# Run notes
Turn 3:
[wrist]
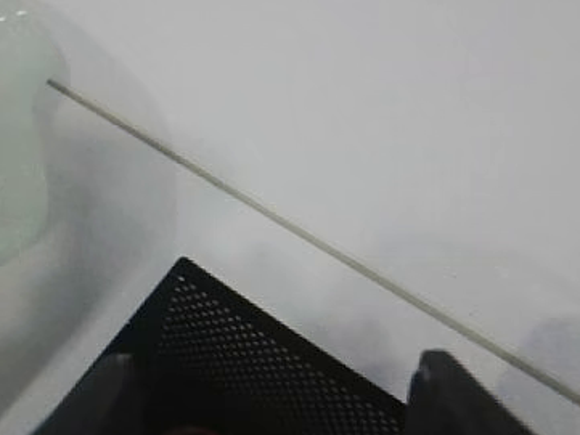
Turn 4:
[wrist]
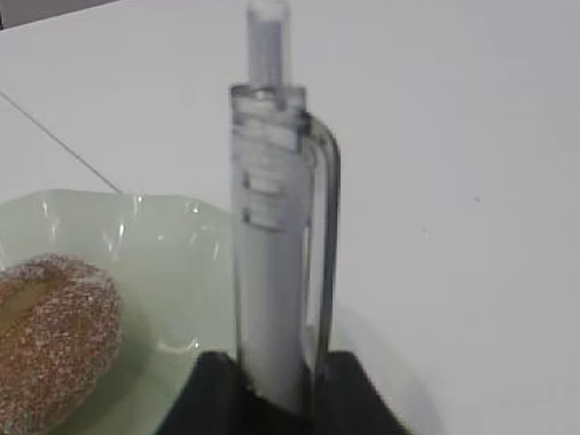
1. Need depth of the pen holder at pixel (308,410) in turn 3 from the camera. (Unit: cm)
approximately 18.8 centimetres
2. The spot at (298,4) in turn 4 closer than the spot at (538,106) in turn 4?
no
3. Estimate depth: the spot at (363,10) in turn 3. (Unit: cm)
approximately 39.4 centimetres
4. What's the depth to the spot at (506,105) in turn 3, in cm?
approximately 38.2 centimetres
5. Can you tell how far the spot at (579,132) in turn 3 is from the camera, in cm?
approximately 38.2 centimetres
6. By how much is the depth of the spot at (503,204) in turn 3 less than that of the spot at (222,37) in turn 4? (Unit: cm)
35.1 centimetres
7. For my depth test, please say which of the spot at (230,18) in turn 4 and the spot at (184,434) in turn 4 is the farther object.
the spot at (230,18) in turn 4
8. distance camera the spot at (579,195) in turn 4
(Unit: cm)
approximately 47.3 centimetres
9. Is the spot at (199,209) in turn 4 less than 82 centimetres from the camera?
yes
